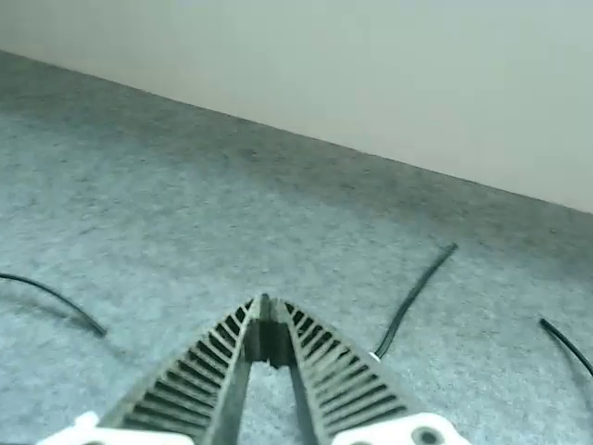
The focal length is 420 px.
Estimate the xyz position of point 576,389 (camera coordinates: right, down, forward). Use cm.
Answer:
(16.3, 10.0, 25.1)

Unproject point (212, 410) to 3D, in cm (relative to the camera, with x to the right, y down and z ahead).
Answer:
(-1.8, 3.6, 8.1)

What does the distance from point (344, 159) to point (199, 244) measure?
0.154 m

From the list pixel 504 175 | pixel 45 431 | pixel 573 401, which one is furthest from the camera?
pixel 504 175

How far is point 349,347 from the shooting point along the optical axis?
0.097 metres

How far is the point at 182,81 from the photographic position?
0.483 metres

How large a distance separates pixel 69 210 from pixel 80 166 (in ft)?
0.169

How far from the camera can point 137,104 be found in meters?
0.405

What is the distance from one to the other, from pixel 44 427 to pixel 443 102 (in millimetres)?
393

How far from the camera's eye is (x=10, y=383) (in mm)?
220

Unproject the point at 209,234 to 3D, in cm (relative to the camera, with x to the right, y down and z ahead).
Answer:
(-6.9, 0.8, 30.0)

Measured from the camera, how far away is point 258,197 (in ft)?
1.083

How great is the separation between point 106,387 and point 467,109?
37.0 cm

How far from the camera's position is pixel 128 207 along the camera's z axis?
0.309 meters

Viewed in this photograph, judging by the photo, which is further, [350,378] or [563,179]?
[563,179]

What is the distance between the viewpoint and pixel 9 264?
26.6 cm

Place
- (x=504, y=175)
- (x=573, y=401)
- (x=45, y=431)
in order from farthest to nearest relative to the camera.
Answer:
(x=504, y=175), (x=573, y=401), (x=45, y=431)

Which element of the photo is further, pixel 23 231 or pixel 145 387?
pixel 23 231

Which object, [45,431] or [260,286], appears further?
[260,286]

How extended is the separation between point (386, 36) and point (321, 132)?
12.7cm

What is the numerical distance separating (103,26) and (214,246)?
33.3cm

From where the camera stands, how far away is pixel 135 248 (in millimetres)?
285

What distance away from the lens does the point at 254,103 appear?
18.63 inches
